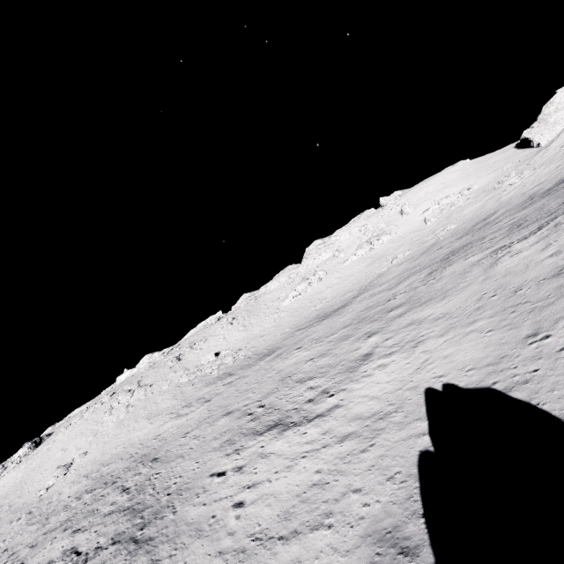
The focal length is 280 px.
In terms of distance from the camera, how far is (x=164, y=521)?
14453 mm

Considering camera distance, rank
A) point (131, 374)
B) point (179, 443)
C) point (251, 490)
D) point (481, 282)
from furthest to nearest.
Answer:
point (131, 374), point (179, 443), point (481, 282), point (251, 490)

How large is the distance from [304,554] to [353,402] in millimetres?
7837

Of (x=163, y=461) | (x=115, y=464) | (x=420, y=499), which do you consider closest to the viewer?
(x=420, y=499)

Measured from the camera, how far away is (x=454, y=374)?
43.1ft

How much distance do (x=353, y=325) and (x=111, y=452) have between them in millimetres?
30980

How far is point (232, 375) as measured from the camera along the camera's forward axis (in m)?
36.1

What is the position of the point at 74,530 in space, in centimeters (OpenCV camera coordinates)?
(-1344, 1613, 1827)

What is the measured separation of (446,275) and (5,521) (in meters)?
49.4

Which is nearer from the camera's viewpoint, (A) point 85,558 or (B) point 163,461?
(A) point 85,558

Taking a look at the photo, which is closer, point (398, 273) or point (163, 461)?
point (163, 461)

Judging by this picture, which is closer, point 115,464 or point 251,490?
point 251,490

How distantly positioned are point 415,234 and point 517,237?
3256 cm

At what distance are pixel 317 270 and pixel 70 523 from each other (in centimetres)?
5409

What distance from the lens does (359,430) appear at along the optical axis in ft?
44.3

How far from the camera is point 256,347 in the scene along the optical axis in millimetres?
43688

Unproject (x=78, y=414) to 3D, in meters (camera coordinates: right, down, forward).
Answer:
(-36.92, 24.10, 51.25)

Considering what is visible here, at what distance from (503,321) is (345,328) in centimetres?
1475

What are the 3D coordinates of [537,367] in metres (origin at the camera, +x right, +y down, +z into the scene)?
(9.39, 3.16, 10.38)

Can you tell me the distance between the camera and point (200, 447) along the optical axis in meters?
20.4

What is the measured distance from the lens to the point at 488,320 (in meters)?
15.0

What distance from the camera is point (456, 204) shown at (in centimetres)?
5250

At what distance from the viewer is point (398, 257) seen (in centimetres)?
4709
